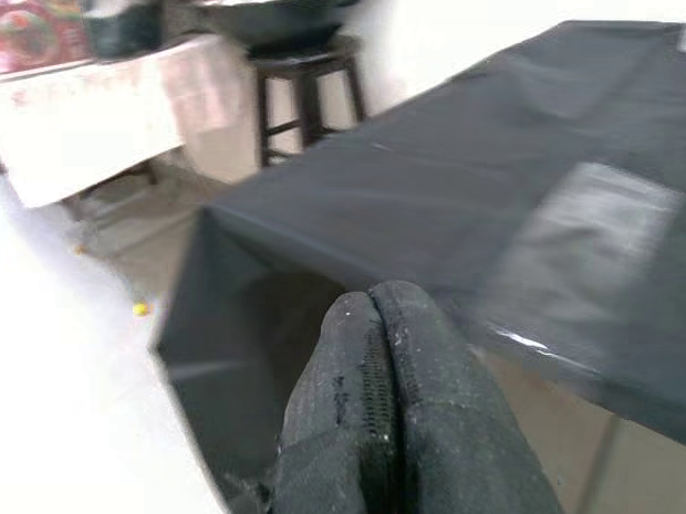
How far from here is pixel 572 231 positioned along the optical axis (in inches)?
10.32

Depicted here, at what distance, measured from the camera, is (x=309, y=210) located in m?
0.320

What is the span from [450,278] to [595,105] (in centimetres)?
31.7

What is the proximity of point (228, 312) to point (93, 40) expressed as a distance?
2.775 feet

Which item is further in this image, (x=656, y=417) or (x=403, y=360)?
(x=656, y=417)

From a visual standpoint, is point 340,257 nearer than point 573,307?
No

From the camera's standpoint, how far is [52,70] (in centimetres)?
91.4

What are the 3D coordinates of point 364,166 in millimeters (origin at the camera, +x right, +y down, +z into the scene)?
(18, -73, 367)

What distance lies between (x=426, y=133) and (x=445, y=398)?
380 millimetres

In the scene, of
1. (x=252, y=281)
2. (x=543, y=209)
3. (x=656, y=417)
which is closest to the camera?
(x=656, y=417)

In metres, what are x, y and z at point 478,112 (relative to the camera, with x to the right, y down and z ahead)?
(0.136, -0.144, 0.447)

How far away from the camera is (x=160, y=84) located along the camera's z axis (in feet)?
3.413

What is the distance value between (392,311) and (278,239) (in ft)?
0.787

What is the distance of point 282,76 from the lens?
962mm

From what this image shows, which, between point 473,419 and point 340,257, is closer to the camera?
point 473,419

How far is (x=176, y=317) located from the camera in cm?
40.0

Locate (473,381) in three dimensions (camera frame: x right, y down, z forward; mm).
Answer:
(19, 18, 65)

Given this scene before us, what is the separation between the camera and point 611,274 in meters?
0.229

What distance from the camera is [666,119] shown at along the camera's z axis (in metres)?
0.396

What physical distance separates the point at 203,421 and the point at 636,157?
474 millimetres

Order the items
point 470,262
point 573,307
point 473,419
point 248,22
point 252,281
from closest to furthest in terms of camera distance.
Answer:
point 473,419
point 573,307
point 470,262
point 252,281
point 248,22

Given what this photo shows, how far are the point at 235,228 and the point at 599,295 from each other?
243 millimetres

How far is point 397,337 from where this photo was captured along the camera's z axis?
0.238ft
